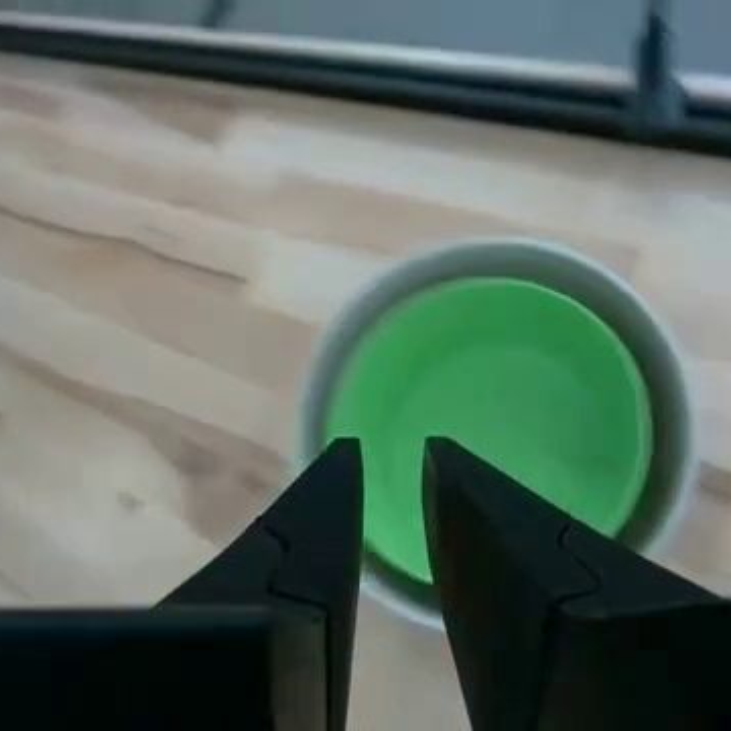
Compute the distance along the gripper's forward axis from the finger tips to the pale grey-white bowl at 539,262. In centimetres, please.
~16.1cm
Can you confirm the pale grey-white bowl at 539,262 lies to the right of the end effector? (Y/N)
Y
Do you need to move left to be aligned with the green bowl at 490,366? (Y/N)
N
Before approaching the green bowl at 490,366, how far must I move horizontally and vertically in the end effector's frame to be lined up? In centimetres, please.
right by 5.6cm, down by 5.2cm
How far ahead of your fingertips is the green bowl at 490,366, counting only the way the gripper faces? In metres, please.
~0.185m
